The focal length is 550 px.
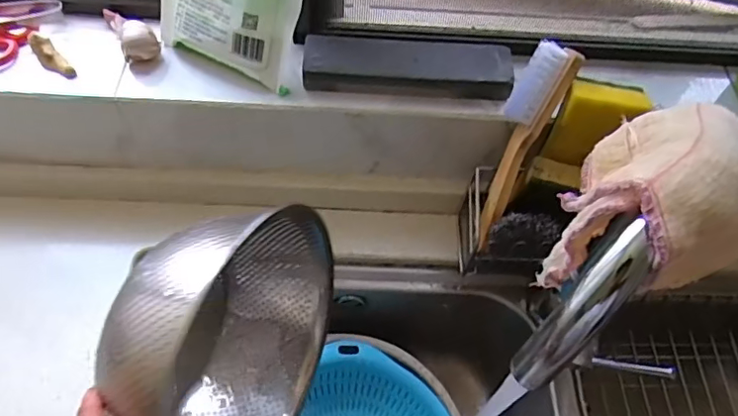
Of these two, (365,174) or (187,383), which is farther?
(365,174)

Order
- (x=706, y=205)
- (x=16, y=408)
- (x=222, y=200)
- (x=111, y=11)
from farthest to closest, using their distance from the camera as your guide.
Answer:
(x=222, y=200) → (x=111, y=11) → (x=16, y=408) → (x=706, y=205)

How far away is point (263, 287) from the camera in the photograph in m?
0.512

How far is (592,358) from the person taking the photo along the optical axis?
0.492 m

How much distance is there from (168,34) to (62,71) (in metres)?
0.099

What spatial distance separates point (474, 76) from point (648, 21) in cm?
21.0

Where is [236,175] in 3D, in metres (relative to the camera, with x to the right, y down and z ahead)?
(-0.141, -0.034, 0.587)

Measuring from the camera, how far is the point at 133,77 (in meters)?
0.511

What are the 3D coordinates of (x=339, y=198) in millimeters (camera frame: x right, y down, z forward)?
(-32, -10, 595)

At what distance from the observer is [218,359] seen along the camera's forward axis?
19.81 inches

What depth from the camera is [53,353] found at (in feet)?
1.648

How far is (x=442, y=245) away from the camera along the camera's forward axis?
0.599 metres

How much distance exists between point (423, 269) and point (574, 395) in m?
0.193

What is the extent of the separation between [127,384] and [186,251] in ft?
0.291

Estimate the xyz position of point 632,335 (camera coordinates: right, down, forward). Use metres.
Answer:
(0.300, 0.145, 0.625)

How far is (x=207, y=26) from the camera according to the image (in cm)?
48.5

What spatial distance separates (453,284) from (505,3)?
321mm

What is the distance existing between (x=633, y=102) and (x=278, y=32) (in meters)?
0.302

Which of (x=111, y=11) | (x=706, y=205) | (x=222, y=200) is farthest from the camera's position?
(x=222, y=200)

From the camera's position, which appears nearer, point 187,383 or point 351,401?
point 187,383

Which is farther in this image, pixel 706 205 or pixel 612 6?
pixel 612 6

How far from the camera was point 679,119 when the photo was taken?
29.4cm

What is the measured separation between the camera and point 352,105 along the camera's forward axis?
501 mm
